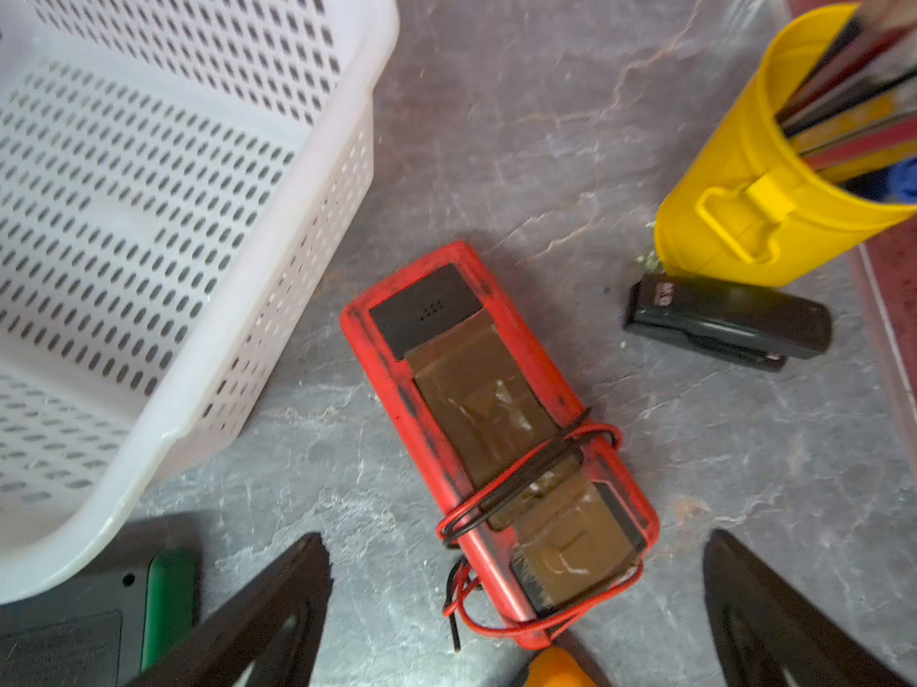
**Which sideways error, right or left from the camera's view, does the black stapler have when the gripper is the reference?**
Right.

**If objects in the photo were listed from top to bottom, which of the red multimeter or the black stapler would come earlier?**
The black stapler.

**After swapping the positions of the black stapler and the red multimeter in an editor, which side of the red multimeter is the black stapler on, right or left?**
Left.

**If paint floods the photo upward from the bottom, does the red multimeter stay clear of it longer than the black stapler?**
No.

